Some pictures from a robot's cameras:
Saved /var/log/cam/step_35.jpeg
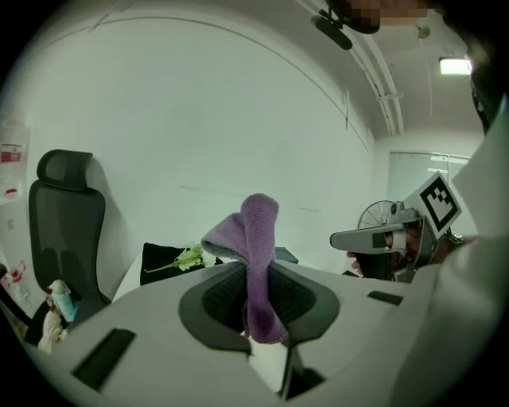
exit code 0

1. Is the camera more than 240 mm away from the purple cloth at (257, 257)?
nope
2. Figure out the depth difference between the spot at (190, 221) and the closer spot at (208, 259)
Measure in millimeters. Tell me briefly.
I'd say 107 mm.
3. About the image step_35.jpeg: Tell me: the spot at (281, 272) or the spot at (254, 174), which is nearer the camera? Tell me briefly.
The spot at (281, 272) is nearer the lens.
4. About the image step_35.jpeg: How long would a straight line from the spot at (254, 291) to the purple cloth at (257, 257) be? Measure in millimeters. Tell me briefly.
Around 33 mm, point to point.
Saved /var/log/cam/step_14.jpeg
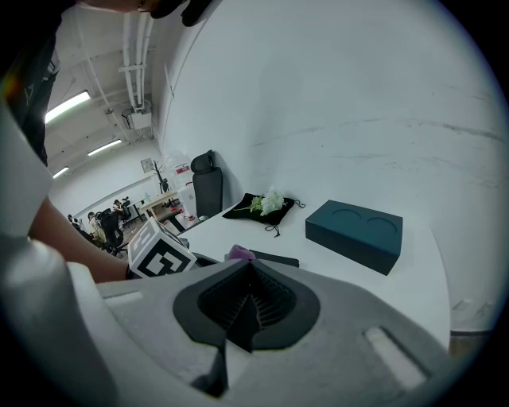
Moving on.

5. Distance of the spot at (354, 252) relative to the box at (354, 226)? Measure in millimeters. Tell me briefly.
roughly 64 mm
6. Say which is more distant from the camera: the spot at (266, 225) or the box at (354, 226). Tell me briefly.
I think the spot at (266, 225).
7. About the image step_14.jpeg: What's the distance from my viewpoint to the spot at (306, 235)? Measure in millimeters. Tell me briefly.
The depth is 345 mm.
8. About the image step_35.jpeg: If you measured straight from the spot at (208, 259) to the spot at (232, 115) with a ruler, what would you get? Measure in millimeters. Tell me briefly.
That's roughly 663 mm.
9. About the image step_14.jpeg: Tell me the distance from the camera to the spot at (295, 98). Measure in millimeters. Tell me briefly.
The camera is 354 mm from the spot at (295, 98).
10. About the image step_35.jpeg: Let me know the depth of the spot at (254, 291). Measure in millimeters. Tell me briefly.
The spot at (254, 291) sits about 95 mm away.
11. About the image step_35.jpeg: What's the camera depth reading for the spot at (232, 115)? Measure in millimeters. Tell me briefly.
It's about 518 mm away.
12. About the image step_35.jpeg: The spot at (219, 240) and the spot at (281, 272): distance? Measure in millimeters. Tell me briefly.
62 mm or so.
